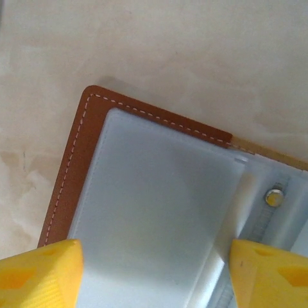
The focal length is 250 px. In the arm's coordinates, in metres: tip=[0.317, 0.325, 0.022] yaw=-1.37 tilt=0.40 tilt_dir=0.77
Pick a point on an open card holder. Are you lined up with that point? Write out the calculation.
Open card holder: at (154, 186)
Where the gripper would land: (157, 249)
Gap right in the picture ≈ -0.001 m
Gap up in the picture ≈ 0.024 m
Picture right, in the arm's axes = (cos(yaw), sin(yaw)) = (cos(-1.37), sin(-1.37)) = (0.199, -0.980)
Picture up, in the arm's axes = (-sin(yaw), cos(yaw)) = (0.980, 0.199)
Move = gap right × picture right + gap up × picture up = -0.001 × (0.199, -0.980) + 0.024 × (0.980, 0.199) = (0.023, 0.006) m
Goal = tip + move = (0.317, 0.325) + (0.023, 0.006) = (0.340, 0.331) m
Length of the move = √(0.023² + 0.006²) = 0.024 m
Lined up (within 0.02 m)? 0.024 ≥ 0.02, so no
